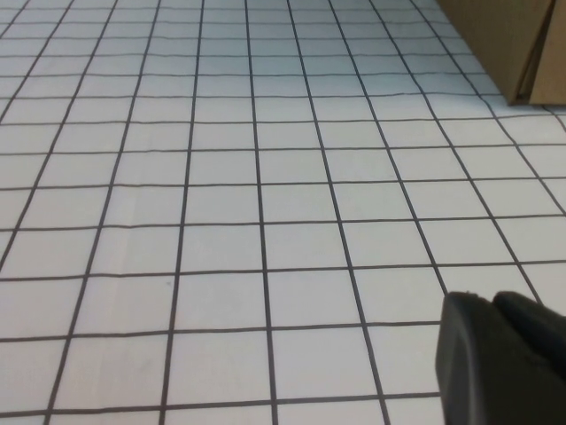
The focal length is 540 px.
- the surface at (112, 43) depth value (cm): 49.7
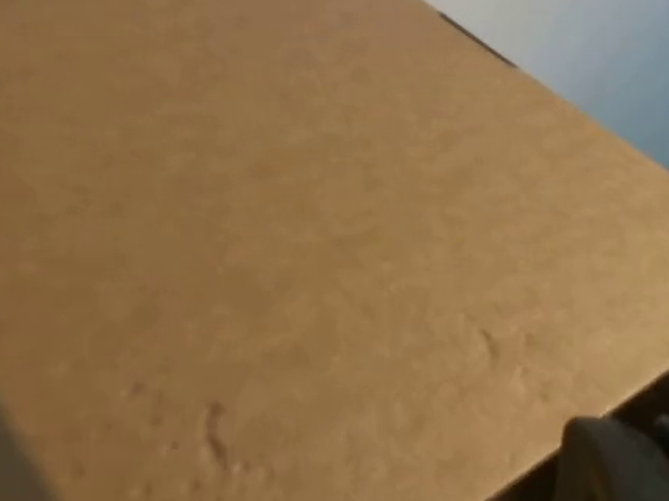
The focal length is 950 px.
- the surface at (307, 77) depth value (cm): 33.8
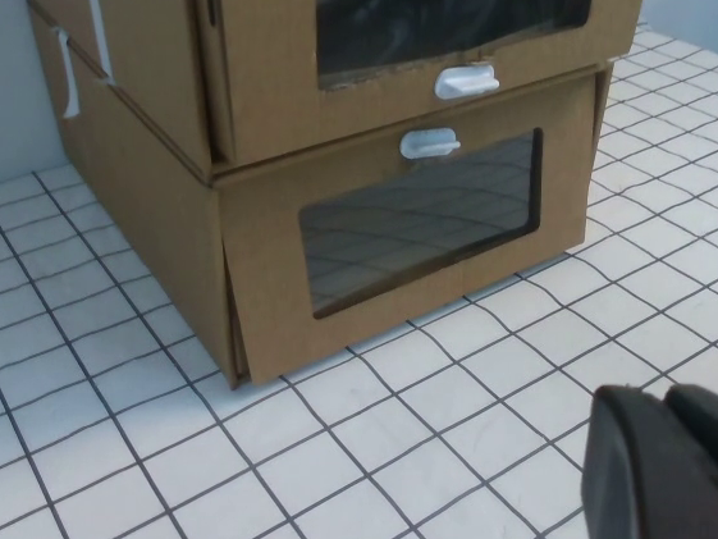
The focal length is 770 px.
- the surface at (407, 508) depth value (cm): 37.8
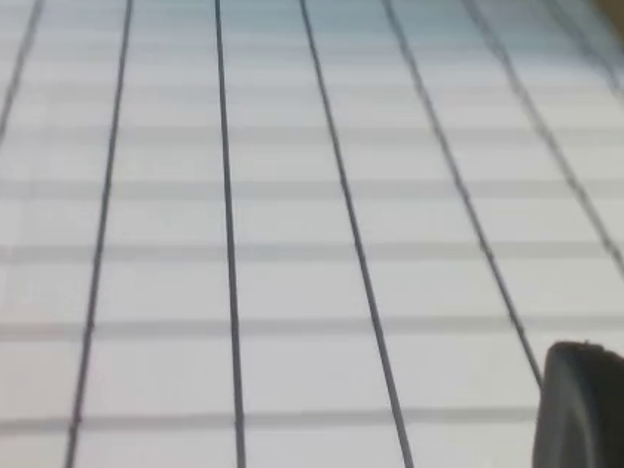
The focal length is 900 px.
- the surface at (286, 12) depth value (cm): 47.1
